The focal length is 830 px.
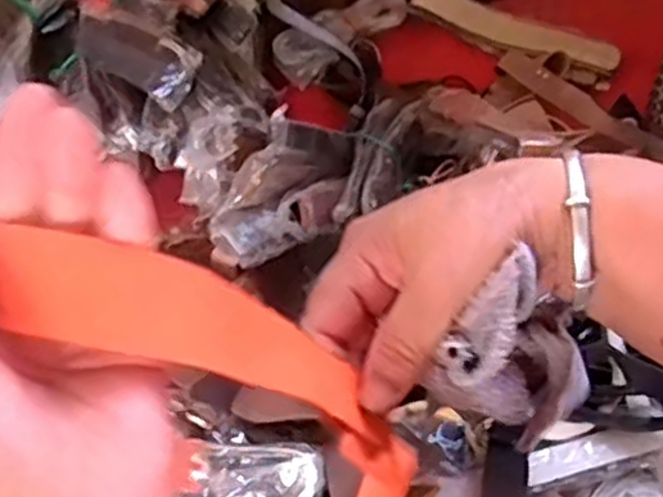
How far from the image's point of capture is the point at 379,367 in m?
0.312

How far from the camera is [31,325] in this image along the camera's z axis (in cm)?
25.1

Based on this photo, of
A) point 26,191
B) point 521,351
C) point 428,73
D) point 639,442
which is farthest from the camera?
point 428,73

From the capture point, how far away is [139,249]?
25.9 centimetres

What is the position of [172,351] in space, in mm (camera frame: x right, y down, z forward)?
(-47, 32, 255)

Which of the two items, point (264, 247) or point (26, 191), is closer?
point (26, 191)

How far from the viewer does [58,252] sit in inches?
10.05

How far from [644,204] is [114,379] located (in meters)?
0.196

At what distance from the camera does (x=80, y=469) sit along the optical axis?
0.241 m

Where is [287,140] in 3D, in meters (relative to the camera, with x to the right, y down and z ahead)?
(-0.036, -0.089, 0.720)

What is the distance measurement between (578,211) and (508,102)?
2.144ft

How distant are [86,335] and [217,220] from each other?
0.464 meters

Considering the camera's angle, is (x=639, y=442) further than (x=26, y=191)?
Yes

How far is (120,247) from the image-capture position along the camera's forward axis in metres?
0.257

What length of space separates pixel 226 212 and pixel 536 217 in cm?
43.3

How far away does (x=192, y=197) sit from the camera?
71.9cm

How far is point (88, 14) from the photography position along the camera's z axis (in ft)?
3.076

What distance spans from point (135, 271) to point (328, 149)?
52.8 centimetres

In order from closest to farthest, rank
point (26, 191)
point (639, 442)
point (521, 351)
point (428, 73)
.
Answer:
1. point (26, 191)
2. point (521, 351)
3. point (639, 442)
4. point (428, 73)

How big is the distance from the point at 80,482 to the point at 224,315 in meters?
0.066

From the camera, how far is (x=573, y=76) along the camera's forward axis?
982 millimetres

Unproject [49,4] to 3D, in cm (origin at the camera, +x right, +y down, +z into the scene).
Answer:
(-30.1, -26.0, 96.5)

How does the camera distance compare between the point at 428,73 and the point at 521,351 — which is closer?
the point at 521,351
